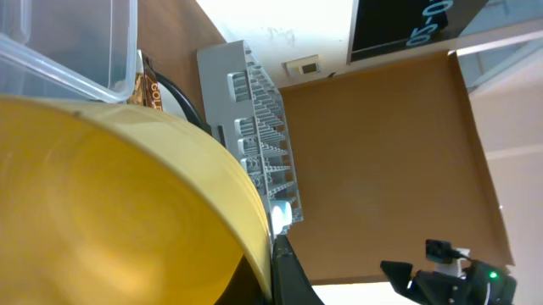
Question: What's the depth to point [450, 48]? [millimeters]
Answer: 1065

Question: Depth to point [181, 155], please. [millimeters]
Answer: 71

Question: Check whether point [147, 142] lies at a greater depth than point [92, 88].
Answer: no

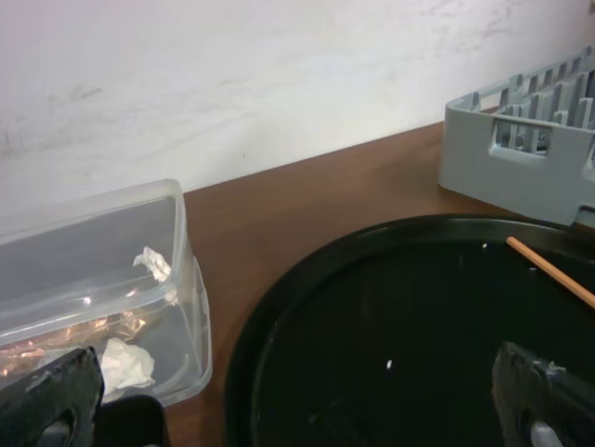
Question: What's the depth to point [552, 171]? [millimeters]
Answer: 398

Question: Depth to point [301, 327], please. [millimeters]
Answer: 341

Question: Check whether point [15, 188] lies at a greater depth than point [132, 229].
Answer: yes

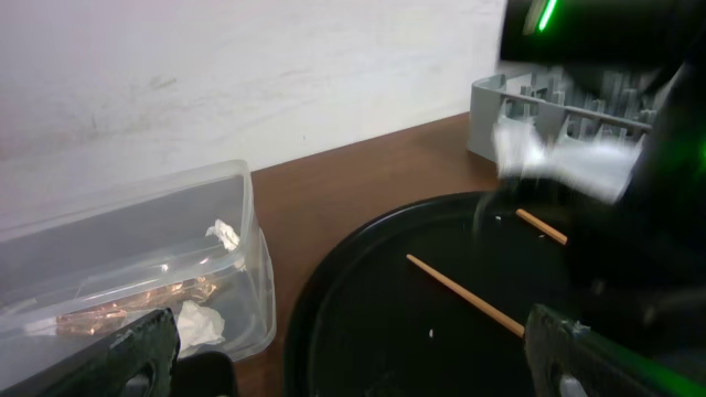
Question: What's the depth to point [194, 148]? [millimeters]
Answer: 570

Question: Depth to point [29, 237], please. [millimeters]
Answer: 370

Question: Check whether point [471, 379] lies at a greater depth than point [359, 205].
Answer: no

